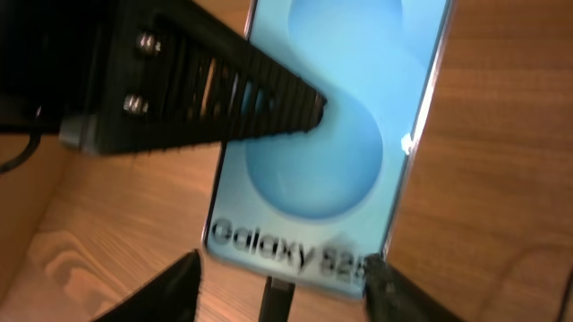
Ignoring sideways offset, the phone is ahead of the fingertips along the approach axis by 1 inch.
